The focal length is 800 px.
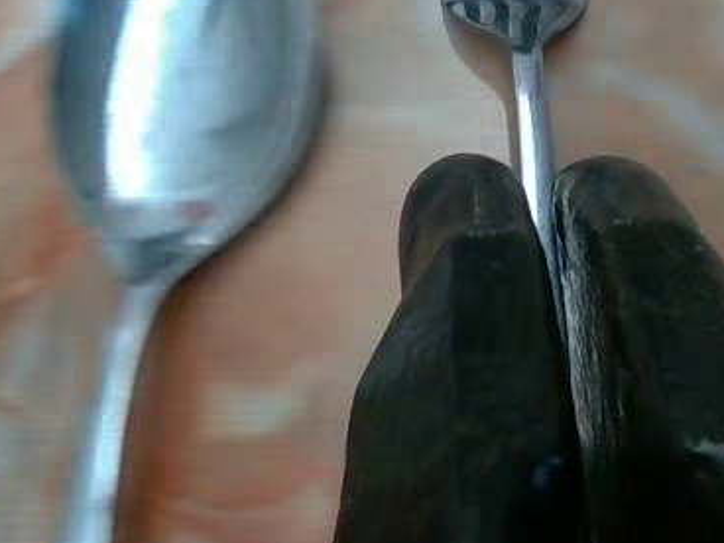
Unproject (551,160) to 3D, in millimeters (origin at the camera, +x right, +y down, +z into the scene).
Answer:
(27, -16, 109)

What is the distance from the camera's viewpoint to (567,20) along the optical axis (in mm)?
121

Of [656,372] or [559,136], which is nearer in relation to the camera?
[656,372]

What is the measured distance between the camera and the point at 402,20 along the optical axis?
0.11 metres

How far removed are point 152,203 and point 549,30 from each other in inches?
2.66

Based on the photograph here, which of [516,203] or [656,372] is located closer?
[656,372]

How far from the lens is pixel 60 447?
101 mm

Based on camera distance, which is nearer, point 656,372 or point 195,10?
point 656,372

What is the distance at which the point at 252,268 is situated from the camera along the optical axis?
0.10 meters

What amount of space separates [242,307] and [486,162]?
3.7 cm

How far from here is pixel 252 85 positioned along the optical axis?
0.12m

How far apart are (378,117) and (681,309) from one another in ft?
0.19

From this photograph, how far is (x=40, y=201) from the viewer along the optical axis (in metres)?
0.11

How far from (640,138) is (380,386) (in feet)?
0.18

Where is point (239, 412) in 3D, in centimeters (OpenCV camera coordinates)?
(-1.5, 1.7, 9.8)

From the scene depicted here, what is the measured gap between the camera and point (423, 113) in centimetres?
11.5

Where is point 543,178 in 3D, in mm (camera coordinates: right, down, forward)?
(26, -13, 109)

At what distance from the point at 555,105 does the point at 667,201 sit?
33 mm

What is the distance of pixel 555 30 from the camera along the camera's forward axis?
12.4cm

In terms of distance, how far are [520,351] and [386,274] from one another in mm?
36

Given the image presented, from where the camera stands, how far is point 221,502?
94 mm
